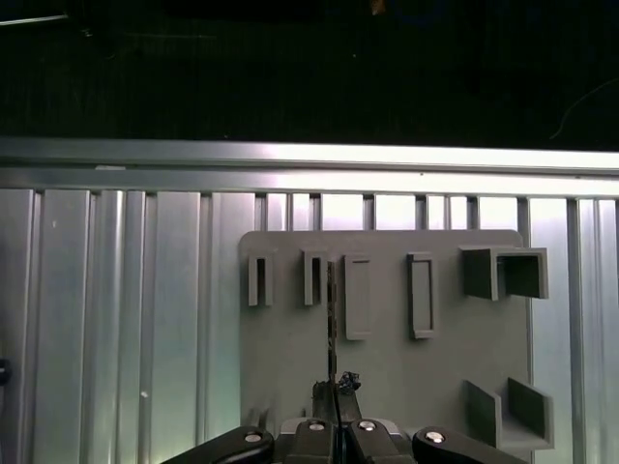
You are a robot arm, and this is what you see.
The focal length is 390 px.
farther of the point at 424,39 and the grey holder block at 387,388 ... The point at 424,39.
real distance the grey holder block at 387,388 to the point at 514,378 ... 0.093 meters.
depth reading for the point at 514,378 ... 0.276 meters.
the point at 479,200 z distance from camera ... 0.289 meters.
relative depth the point at 281,25 wrt the point at 505,447 ... 0.858 meters.
the point at 63,361 distance from viewpoint ... 0.266 meters.
spatial distance the point at 505,447 to the point at 63,361 ... 0.299 meters.
